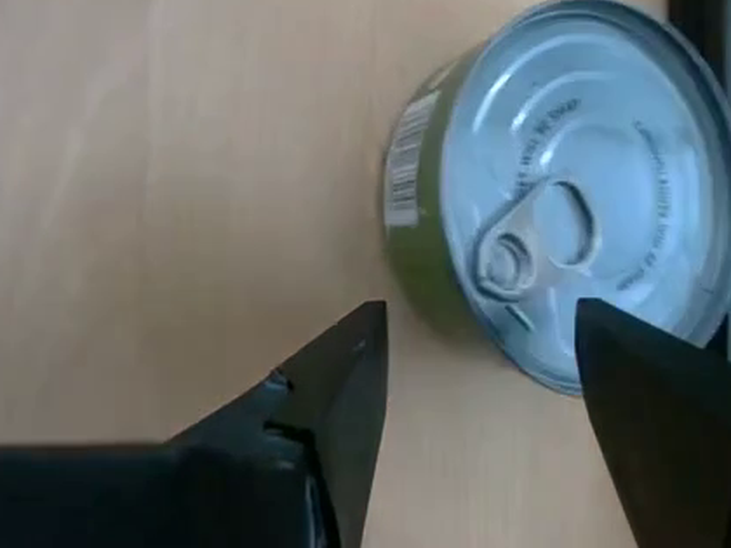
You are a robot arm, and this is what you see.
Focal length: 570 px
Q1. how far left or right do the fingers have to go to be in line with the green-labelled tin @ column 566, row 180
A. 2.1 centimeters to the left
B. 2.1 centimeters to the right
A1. B

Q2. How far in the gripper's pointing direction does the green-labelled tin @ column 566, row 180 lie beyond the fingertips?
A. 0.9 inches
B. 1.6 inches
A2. A

